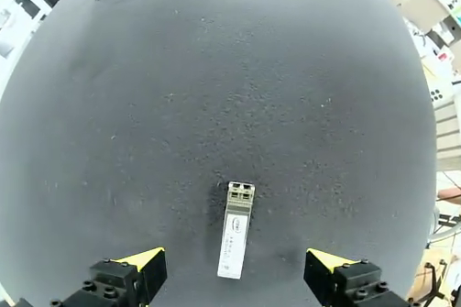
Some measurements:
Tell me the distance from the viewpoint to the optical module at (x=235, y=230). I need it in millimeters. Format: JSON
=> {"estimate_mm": 103}
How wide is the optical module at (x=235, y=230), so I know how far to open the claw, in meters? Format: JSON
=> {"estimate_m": 0.014}
